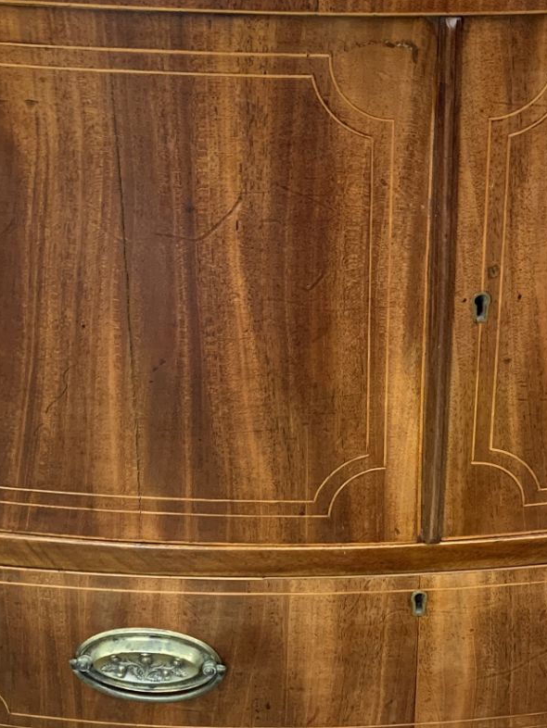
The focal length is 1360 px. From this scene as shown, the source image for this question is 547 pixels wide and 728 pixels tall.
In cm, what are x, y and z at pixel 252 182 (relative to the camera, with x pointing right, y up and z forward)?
(-1, 11, 81)

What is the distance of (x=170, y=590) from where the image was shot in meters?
0.95

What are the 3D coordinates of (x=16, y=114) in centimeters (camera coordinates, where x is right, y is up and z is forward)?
(-15, 14, 79)

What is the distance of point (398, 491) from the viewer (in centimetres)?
91

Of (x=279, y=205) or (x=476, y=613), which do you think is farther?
(x=476, y=613)

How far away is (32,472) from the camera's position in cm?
91

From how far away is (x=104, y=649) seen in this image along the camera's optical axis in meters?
0.97

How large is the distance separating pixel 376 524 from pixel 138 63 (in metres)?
0.35

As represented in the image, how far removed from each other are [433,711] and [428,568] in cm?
13

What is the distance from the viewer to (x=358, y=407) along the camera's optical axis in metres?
0.88

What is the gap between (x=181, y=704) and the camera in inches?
39.4

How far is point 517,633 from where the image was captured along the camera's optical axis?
0.97 meters

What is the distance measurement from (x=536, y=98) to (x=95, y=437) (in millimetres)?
355

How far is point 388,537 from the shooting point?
927 mm

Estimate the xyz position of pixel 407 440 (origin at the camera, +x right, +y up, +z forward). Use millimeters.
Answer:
(88, -50, 890)

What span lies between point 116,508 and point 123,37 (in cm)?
32

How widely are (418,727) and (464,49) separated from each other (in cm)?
51

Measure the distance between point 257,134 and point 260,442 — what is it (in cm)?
21

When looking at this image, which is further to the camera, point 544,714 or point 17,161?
point 544,714

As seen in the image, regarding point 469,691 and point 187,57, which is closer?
point 187,57

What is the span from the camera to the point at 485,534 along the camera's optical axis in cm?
93
